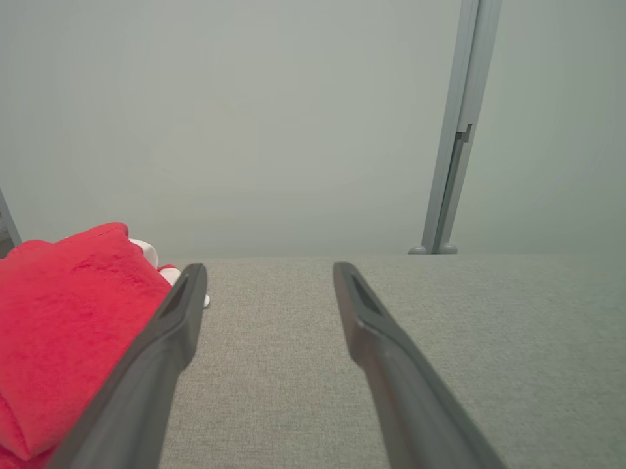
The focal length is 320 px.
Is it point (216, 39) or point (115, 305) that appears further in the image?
point (216, 39)

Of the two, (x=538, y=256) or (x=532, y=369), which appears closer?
(x=532, y=369)

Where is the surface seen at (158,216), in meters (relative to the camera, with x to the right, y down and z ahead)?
(-0.349, -0.039, 0.696)

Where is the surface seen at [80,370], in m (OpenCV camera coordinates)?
(-0.135, 0.080, 0.175)

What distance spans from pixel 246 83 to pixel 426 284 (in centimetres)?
47.2

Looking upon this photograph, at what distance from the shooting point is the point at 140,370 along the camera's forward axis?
0.06 metres

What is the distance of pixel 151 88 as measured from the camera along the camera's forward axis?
1.908ft

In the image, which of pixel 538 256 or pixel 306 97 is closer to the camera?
pixel 538 256

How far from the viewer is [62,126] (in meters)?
0.60

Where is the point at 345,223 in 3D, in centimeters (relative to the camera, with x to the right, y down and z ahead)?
(7.1, -2.3, 72.8)

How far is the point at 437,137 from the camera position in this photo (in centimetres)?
66.0

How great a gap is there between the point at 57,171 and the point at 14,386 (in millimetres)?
665

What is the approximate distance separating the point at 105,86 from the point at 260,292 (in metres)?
0.53

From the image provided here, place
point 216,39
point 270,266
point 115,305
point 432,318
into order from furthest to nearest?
point 216,39 > point 270,266 > point 432,318 > point 115,305

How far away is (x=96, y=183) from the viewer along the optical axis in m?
0.66

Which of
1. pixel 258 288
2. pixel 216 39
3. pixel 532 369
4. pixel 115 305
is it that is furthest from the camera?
pixel 216 39

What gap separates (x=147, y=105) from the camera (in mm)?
594

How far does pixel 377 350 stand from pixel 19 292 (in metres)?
0.24

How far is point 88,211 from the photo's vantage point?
68.3 centimetres

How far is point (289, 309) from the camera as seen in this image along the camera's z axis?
0.33 m

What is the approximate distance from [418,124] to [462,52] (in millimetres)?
140

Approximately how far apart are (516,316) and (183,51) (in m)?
0.64

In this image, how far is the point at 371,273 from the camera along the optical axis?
1.337 feet
